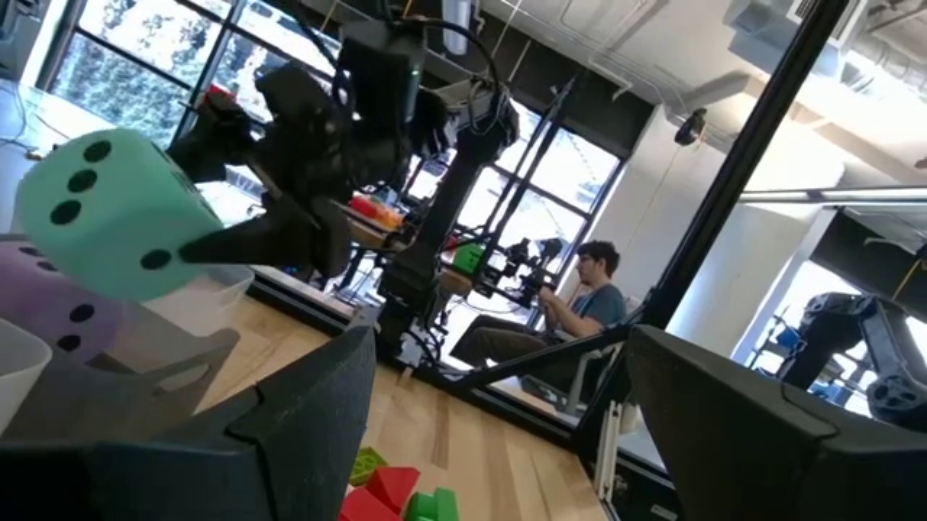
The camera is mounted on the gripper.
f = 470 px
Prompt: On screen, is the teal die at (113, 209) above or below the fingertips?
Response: above

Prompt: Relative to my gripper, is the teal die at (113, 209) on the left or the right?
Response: left

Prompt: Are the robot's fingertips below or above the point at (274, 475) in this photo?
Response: above

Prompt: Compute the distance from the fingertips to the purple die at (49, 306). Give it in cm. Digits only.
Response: 38

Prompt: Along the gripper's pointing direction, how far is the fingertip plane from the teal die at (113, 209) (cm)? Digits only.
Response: 16

